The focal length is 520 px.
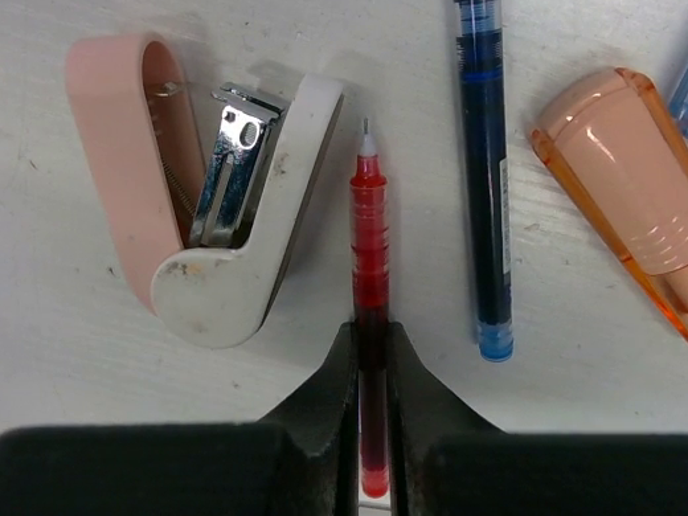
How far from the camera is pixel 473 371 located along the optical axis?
15.4cm

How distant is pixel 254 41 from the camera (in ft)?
0.38

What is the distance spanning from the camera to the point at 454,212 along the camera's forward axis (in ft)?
0.43

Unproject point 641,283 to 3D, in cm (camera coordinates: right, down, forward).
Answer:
(7.5, 0.7, 12.6)

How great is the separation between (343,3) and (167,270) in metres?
0.07

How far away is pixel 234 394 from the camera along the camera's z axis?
16.6 cm

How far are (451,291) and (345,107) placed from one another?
5.7cm

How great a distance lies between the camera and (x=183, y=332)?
12.3cm

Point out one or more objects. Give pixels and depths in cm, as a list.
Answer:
- red pen (369, 240): 12.7 cm
- orange highlighter (648, 207): 11.2 cm
- blue pen (483, 147): 11.5 cm

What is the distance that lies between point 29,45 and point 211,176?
54 mm

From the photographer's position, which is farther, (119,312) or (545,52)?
(119,312)

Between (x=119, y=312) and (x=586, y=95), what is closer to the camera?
(x=586, y=95)

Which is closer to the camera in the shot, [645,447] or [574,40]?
[645,447]

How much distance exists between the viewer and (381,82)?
0.387 feet

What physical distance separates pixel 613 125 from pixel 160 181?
0.10m

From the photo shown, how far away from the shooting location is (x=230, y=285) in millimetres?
116

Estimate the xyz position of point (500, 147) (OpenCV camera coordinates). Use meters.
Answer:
(0.035, -0.025, 0.115)

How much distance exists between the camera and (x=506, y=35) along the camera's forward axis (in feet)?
0.36
